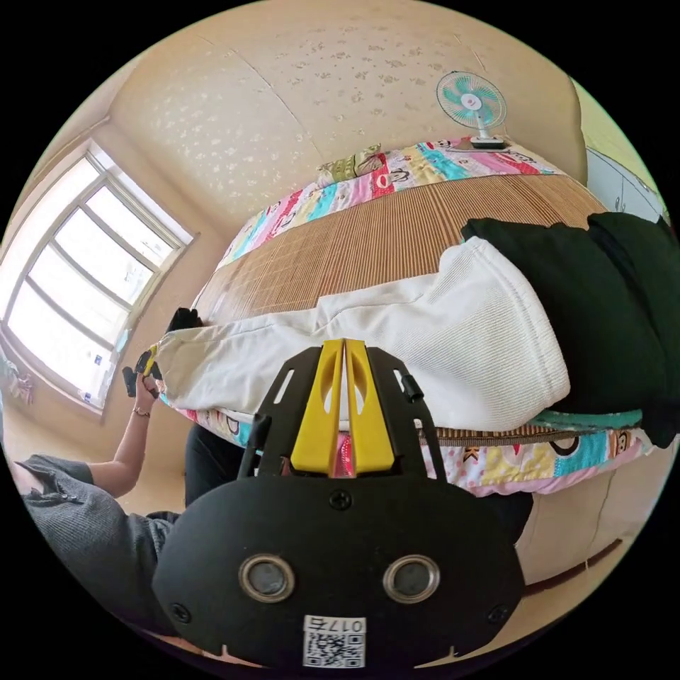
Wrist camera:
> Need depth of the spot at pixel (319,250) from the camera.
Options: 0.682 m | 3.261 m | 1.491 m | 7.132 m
0.682 m
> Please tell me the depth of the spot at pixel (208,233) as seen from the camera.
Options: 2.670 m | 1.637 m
1.637 m
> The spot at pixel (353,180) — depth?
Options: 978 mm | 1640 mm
978 mm
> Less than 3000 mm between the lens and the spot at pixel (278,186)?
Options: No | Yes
Yes
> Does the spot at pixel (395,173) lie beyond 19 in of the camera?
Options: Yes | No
Yes
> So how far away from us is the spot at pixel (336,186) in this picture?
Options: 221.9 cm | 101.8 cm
101.8 cm
